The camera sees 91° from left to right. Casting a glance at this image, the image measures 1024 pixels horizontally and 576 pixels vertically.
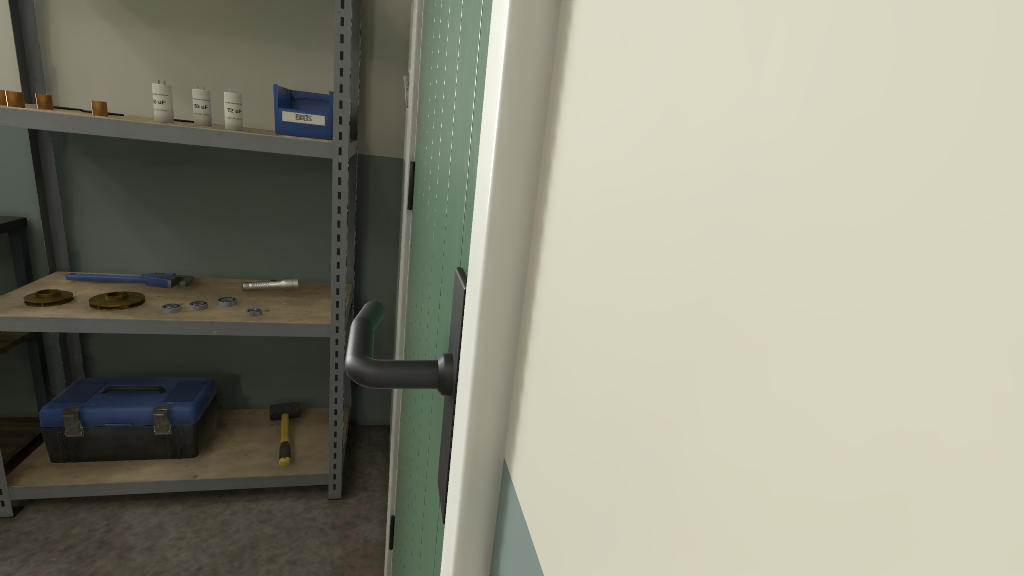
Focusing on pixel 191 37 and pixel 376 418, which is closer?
pixel 191 37

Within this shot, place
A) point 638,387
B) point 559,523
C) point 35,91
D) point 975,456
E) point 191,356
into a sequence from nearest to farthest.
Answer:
point 975,456, point 638,387, point 559,523, point 35,91, point 191,356

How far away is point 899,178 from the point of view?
43 mm

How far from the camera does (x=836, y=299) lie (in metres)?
0.049

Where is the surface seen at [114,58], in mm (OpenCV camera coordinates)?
(-1172, -676, 1493)

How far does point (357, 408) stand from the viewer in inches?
78.57

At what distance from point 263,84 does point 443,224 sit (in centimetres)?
150.5

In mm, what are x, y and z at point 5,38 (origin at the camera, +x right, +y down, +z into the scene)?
(-1425, -702, 1425)

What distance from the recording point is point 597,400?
0.102m

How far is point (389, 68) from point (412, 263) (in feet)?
3.466

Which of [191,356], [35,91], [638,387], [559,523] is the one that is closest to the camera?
[638,387]

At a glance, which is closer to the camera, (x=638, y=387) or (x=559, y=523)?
(x=638, y=387)

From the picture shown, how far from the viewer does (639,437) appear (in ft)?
0.278

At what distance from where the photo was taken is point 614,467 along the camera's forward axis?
0.093 m

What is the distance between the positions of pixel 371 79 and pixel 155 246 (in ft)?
2.945

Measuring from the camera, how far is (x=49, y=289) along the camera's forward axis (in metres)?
1.379

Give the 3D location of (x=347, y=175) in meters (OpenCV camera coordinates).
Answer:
(-0.431, -0.295, 1.328)

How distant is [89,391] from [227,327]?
1.875 feet

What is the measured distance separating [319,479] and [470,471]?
1.611 meters

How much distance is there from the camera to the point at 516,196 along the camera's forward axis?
5.85 inches

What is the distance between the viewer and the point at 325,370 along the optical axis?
192.0cm

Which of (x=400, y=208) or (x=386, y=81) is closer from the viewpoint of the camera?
(x=386, y=81)

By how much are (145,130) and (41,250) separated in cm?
77.5
